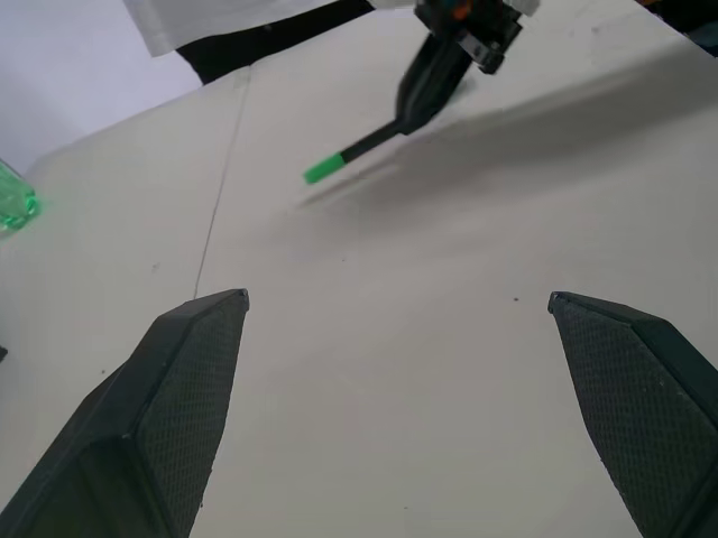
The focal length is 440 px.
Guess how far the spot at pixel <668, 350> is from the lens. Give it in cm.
6.8 cm

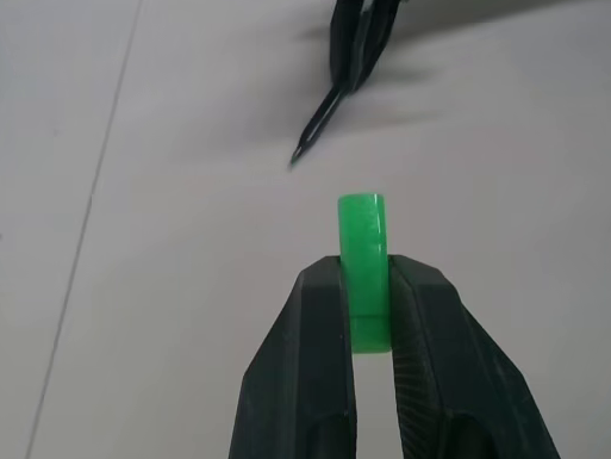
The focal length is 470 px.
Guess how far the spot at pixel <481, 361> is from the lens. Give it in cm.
6.4 cm

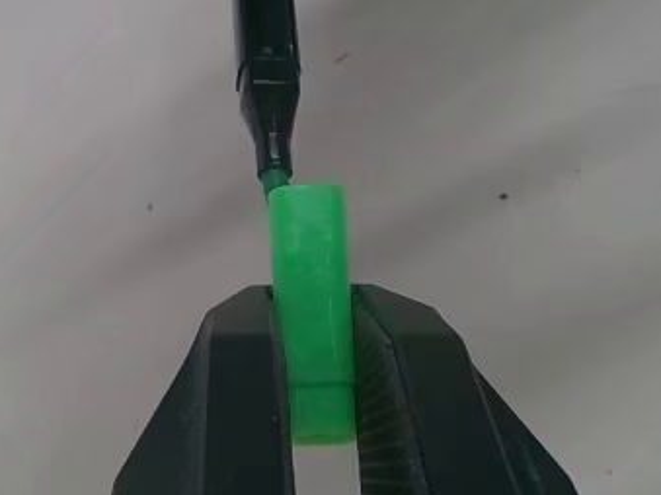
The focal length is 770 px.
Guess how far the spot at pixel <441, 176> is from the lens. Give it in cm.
20.9 cm

